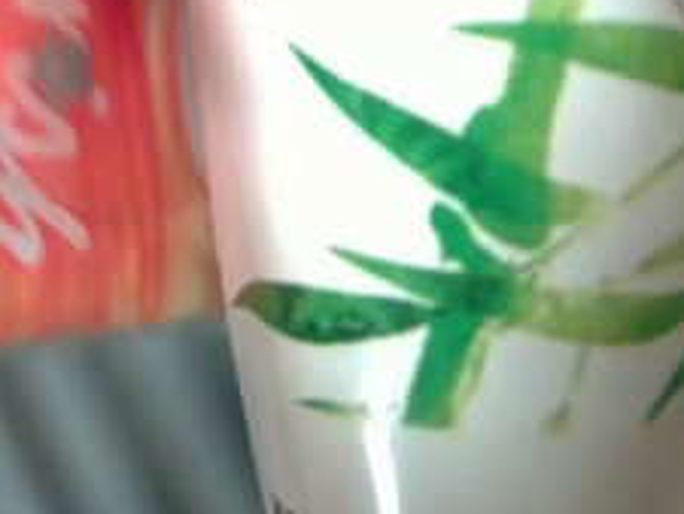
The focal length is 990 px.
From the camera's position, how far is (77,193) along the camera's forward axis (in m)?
0.081

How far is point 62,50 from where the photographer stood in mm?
79

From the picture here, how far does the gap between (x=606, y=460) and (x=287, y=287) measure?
0.022m

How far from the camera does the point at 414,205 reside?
5.6 cm

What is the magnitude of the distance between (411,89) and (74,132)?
1.40 inches

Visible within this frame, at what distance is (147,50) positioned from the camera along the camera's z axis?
87 millimetres

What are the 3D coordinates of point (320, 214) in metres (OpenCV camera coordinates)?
(-0.001, -0.002, 0.058)

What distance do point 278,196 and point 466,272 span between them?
0.012m

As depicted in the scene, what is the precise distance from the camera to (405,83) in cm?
5.5

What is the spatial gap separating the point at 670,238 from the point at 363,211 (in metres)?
0.018

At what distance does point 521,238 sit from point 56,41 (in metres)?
0.042

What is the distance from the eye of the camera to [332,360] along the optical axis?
5.8 cm

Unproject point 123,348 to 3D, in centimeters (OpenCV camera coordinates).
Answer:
(-2.7, 1.2, 12.7)

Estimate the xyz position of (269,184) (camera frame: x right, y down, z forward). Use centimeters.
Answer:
(-0.4, -0.4, 6.0)

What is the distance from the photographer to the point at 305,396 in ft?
0.197

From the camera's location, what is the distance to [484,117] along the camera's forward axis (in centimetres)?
5.4

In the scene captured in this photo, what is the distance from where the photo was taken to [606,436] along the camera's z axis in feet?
0.184
